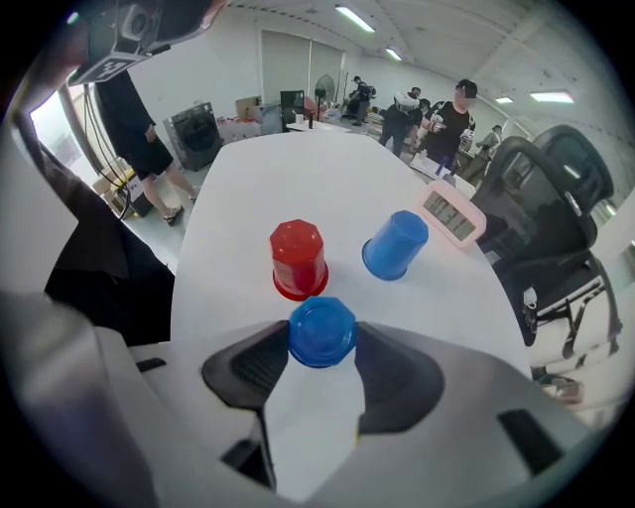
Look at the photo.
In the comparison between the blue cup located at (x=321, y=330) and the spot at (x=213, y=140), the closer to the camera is the blue cup located at (x=321, y=330).
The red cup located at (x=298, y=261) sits 5 in from the camera.
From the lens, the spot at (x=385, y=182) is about 13 in away.
